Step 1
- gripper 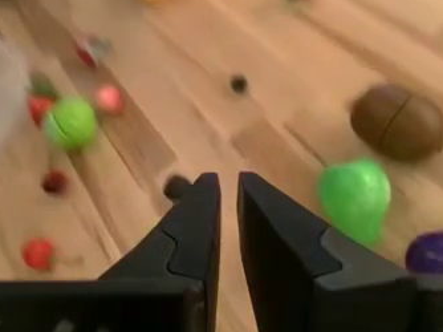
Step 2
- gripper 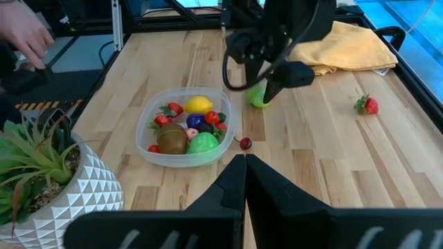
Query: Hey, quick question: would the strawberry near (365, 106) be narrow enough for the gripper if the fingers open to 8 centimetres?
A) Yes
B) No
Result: A)
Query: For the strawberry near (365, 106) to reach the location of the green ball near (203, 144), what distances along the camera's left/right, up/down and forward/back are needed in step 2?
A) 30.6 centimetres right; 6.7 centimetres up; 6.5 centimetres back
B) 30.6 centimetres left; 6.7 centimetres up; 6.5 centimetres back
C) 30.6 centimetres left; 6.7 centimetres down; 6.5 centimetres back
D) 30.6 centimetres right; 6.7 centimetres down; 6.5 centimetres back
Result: C)
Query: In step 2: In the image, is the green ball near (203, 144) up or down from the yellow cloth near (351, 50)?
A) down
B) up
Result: A)
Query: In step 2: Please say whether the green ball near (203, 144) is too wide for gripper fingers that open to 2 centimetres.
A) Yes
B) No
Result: A)
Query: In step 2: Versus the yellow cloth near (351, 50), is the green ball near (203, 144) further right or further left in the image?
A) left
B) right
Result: A)
